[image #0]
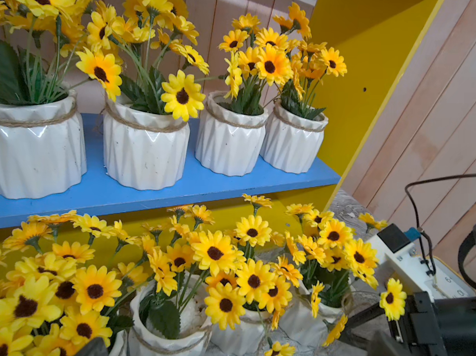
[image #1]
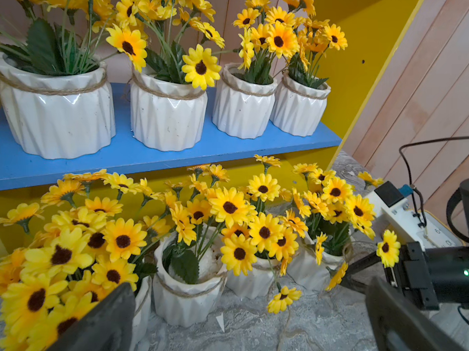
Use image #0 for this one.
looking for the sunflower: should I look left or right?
right
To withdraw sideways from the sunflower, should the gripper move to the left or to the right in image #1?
left
